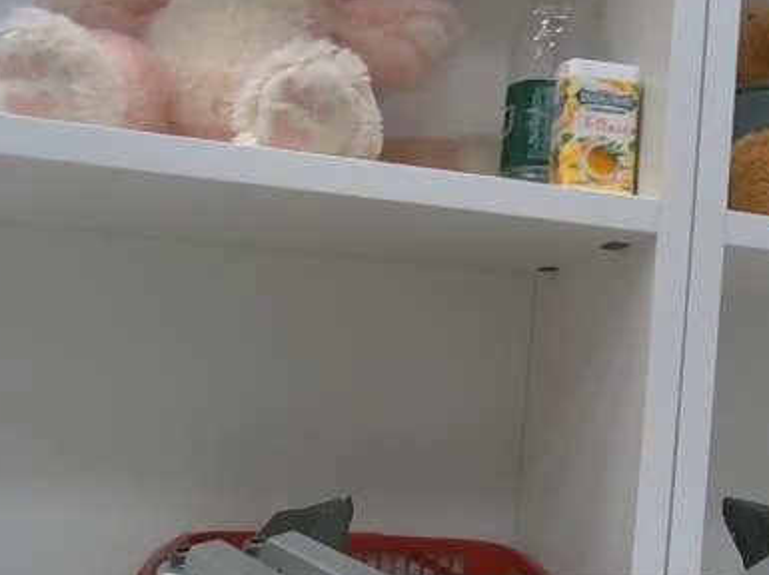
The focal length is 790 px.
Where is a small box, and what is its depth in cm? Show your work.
Pixel: (598, 92)
Endpoints: (556, 123), (638, 128)
Size in the image = √((638 − 556)² + (128 − 123)²) = 82 px
Actual size ≈ 4.5 cm
Distance = focal length × actual size ÷ size in the image = 790 × 4.5 ÷ 82 = 43.4 cm
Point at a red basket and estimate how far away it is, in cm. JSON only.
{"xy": [424, 558], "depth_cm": 60.3}
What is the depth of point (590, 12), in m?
0.516
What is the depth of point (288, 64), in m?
0.377
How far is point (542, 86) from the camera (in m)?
0.484
